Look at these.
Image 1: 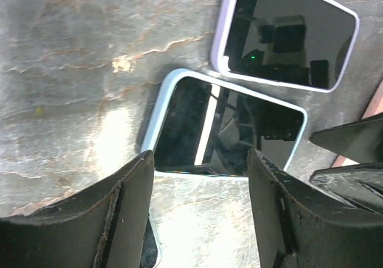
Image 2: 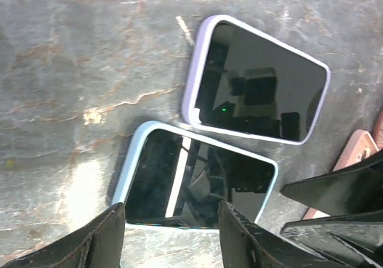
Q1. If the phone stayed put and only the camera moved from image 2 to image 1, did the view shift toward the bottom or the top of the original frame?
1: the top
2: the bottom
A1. 2

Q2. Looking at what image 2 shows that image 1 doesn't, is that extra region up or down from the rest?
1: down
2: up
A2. 2

